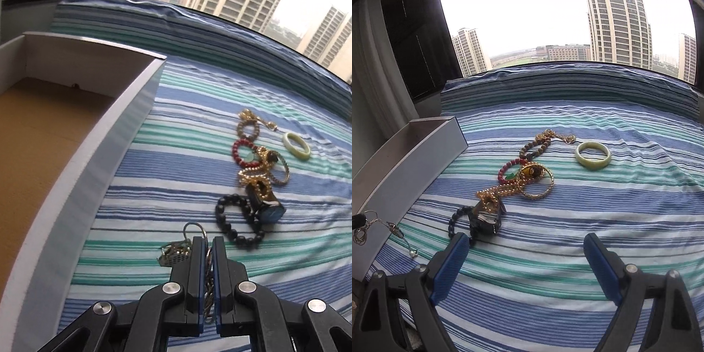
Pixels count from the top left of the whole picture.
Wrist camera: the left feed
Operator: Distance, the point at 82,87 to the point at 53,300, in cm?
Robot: 36 centimetres.
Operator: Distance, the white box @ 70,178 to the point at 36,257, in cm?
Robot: 6 centimetres.
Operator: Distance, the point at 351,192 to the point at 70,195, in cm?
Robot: 56 centimetres.
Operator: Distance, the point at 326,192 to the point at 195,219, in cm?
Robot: 30 centimetres.
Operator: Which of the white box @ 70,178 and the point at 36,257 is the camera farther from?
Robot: The white box @ 70,178.
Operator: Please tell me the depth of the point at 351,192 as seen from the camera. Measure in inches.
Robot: 16 inches.
